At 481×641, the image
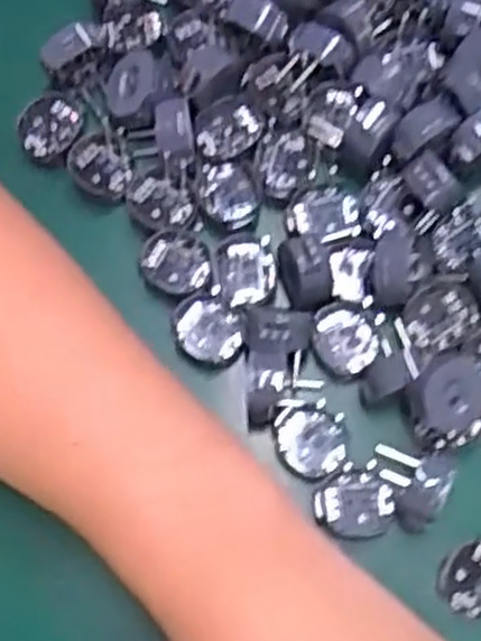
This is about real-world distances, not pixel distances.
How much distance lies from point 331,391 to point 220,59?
142 millimetres

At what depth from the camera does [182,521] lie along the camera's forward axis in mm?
269

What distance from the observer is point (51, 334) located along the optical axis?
0.934 feet

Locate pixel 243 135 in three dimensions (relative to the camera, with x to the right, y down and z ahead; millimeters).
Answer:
(1, -76, 369)

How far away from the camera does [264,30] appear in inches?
14.83

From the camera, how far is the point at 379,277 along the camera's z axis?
0.342 metres

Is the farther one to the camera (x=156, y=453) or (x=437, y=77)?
(x=437, y=77)

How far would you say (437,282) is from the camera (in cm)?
35.1

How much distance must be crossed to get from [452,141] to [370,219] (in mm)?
44

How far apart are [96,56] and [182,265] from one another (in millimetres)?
98

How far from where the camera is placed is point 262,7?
37.1cm

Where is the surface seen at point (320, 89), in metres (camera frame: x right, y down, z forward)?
(0.033, -0.095, 0.372)

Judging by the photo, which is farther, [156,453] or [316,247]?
[316,247]

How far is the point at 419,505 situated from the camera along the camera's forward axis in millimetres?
314

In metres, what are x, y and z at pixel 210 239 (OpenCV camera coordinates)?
(-0.012, -0.032, 0.358)

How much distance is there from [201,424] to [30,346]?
0.197ft

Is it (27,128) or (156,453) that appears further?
(27,128)

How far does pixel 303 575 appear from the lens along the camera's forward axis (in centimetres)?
26.7

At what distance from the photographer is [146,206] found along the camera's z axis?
0.363m

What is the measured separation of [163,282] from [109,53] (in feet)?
0.344

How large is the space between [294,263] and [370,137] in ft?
0.187
